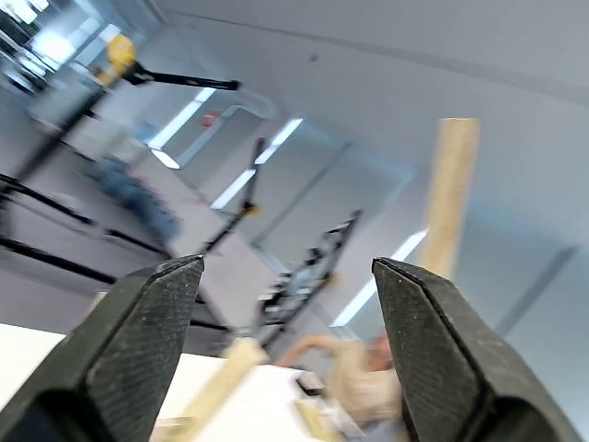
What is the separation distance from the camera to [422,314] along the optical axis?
0.068 meters

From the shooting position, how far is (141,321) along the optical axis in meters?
0.064

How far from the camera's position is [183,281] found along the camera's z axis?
0.087 metres

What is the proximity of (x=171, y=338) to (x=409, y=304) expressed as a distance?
6.7cm

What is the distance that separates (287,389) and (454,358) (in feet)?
3.252

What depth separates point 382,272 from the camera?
0.308 feet

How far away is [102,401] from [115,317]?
1.6 centimetres

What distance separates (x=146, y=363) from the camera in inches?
2.61

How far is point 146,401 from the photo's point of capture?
6.7 cm

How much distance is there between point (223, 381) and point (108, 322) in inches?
12.23

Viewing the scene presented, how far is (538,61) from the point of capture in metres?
1.309

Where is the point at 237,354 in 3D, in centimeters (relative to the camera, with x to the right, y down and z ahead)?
(-6.9, 13.8, 33.7)

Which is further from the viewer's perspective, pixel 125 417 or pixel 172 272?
pixel 172 272

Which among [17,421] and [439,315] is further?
[439,315]

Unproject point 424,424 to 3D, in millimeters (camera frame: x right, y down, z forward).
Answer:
(31, 44, 67)

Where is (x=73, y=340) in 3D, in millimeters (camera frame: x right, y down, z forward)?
(-44, 20, 55)

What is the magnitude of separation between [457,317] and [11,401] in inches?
3.35

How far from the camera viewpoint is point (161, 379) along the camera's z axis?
74 mm

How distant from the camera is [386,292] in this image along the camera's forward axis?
0.091 m
